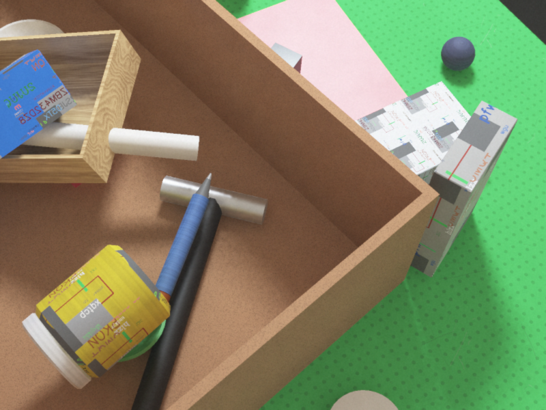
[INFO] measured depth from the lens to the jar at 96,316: 71 cm
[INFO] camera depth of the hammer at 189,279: 84 cm
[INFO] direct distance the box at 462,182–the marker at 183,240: 27 cm
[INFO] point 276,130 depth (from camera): 88 cm
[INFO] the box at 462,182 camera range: 74 cm
